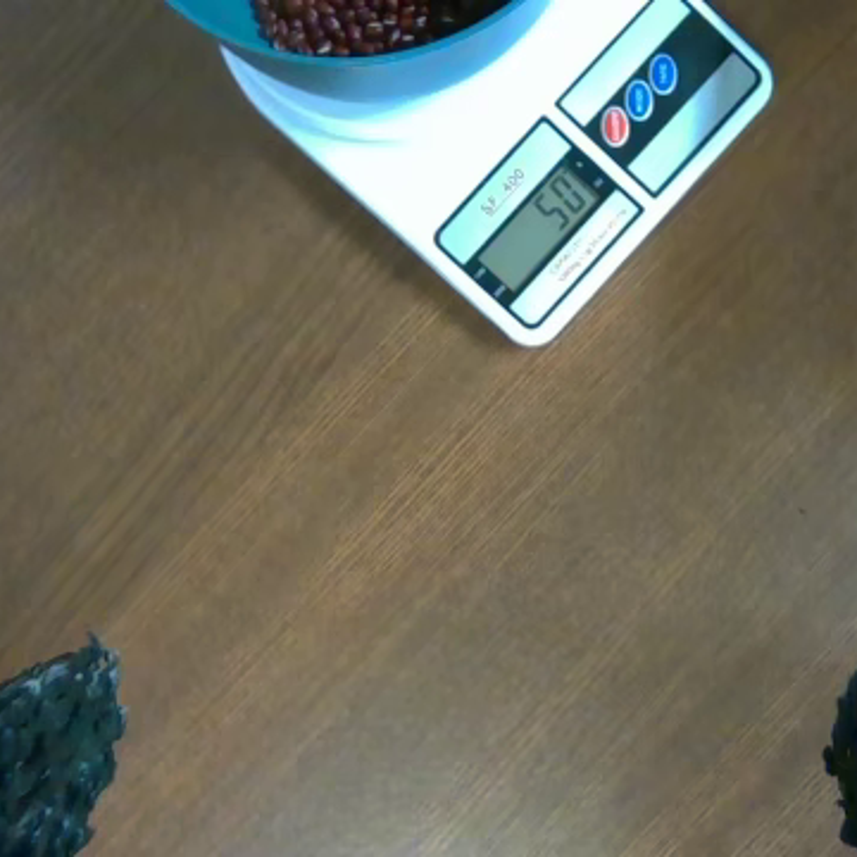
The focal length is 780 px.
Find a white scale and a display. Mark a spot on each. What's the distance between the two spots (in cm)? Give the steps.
White scale: at (522, 170), depth ≈ 30.9 cm
Display: at (560, 205), depth ≈ 31.1 cm
Gap across the image ≈ 2.1 cm
Depth gap = 31.1 − 30.9 = 0.2 cm
Straight-line distance = √(gap across the image² + depth gap²) = √(2.1² + 0.2²) = 2.1 cm
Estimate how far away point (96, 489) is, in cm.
32.9
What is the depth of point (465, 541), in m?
0.322
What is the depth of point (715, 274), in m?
0.324
